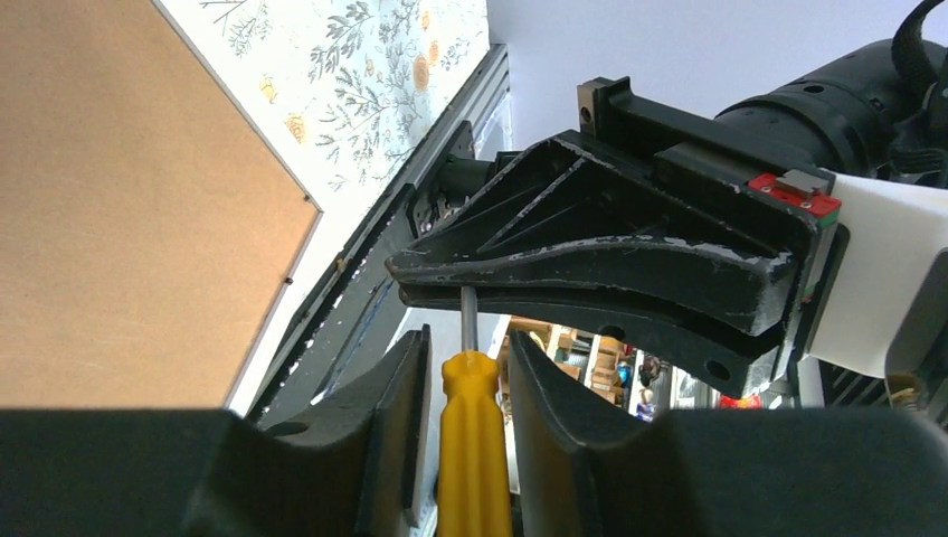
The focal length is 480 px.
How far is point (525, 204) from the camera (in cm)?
17.7
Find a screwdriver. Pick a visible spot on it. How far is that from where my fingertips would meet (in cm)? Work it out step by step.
Where the fingertips would meet: at (469, 334), depth ~ 14.9 cm
Screwdriver: at (472, 476), depth ~ 10.2 cm
Ahead = object depth - fingertip depth = 10.2 - 14.9 = -4.7 cm
Right of the fingertips ~ 0.1 cm
Down from the fingertips ~ 2.4 cm
Straight-line distance = sqrt(ahead**2 + right**2 + down**2) = sqrt((-4.7)**2 + 0.1**2 + 2.4**2) = 5.3 cm
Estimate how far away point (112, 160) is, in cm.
21.4
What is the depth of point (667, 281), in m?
0.133
